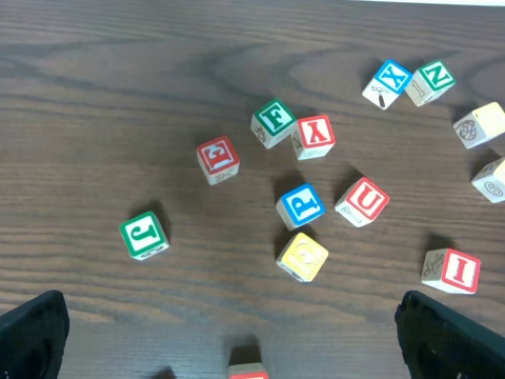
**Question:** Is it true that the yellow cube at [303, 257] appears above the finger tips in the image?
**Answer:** Yes.

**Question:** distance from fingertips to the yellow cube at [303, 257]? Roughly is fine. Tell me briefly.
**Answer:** Looks like 0.20 meters.

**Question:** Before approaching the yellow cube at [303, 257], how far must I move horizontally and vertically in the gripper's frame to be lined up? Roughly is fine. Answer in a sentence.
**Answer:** It's 0.06 meters to the right and 0.10 meters down in the gripper's frame.

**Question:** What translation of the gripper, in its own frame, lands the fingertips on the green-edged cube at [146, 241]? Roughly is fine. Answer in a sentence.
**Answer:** It's 0.07 meters to the left, 0.09 meters down and 0.16 meters forward in the gripper's frame.

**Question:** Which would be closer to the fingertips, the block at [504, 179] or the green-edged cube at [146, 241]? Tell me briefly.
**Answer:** I'd say the green-edged cube.

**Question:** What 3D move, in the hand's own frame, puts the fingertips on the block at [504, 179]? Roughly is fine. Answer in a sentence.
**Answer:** Shift 0.25 meters to the right, 0.05 meters down and 0.21 meters forward.

